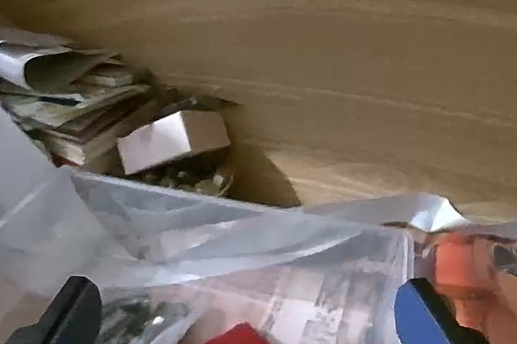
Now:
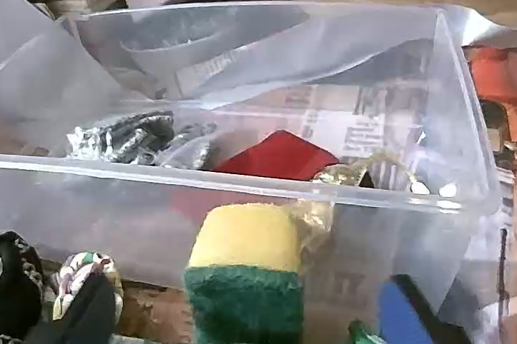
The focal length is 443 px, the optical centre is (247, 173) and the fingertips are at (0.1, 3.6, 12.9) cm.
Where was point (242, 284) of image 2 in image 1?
out of view
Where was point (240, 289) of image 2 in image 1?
out of view
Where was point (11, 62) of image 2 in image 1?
[12, 216]
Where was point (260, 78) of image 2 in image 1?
[237, 252]
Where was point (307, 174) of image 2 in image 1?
out of view
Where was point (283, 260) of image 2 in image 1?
out of view
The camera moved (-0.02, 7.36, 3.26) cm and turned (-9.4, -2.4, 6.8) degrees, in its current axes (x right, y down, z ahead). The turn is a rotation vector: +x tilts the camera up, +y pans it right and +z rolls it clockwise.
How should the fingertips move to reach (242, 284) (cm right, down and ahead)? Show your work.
In image 1: out of view, so can't triangulate
Depth by eye: about 11.2 cm
Right of the camera = (x - centre x) * depth / focal length = (242 - 247) * 11.2 / 443 = -0.1 cm
Down from the camera = (y - centre y) * depth / focal length = (284 - 173) * 11.2 / 443 = 2.8 cm
Offset = (right, down, depth) - fingertips = (-0.1, 2.8, 11.2) - (0.1, 3.6, 12.9) = (-0.2, -0.8, -1.7) cm
Is that point where the fingertips would close? maybe
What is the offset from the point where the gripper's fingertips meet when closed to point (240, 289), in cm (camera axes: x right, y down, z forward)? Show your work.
In image 1: out of view, so can't triangulate
Depth by eye: about 11.3 cm
Right of the camera = (x - centre x) * depth / focal length = (240 - 247) * 11.3 / 443 = -0.2 cm
Down from the camera = (y - centre y) * depth / focal length = (289 - 173) * 11.3 / 443 = 3.0 cm
Offset = (right, down, depth) - fingertips = (-0.2, 3.0, 11.3) - (0.1, 3.6, 12.9) = (-0.3, -0.6, -1.6) cm
Is that point where the fingertips would close? yes
